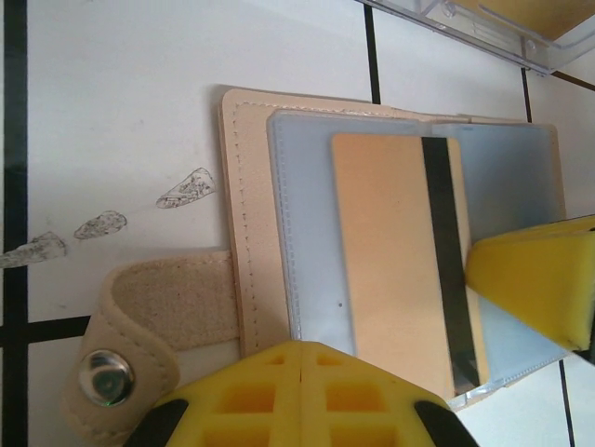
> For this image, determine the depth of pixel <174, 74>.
9.1 cm
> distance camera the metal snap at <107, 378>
6.1 cm
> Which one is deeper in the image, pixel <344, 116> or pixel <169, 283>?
Pixel <344, 116>
